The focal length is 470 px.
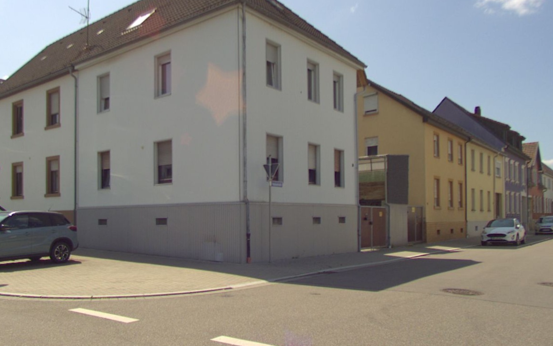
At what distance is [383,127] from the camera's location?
99.7ft

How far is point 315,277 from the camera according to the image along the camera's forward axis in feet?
41.8

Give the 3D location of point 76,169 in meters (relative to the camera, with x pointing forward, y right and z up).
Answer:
(19.17, -8.46, 0.18)

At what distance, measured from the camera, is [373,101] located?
30.9m

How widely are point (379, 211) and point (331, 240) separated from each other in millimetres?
4797

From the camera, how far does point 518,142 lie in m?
54.3

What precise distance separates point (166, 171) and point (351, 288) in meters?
9.43

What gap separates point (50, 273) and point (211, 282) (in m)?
4.49

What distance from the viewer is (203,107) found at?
15.4 m

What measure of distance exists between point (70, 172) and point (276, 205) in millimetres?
9697

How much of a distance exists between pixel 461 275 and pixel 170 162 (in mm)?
9551

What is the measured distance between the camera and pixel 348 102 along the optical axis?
68.1 feet

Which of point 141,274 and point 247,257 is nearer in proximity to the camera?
point 141,274

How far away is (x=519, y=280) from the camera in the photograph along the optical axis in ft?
40.4

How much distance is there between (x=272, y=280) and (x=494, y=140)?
40.3m

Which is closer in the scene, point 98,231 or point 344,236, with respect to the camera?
point 98,231

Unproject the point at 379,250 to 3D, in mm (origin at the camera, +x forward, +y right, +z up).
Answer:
(23044, 4734, -3556)

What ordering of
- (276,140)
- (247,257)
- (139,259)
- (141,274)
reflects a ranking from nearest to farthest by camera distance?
(141,274)
(247,257)
(139,259)
(276,140)

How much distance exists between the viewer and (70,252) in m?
13.9

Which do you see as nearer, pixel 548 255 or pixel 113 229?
pixel 113 229

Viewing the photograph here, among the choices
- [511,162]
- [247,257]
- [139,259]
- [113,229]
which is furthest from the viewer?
[511,162]

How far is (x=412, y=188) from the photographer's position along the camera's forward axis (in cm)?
2885

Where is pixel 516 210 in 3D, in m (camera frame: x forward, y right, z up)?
(50.58, 23.18, -3.70)
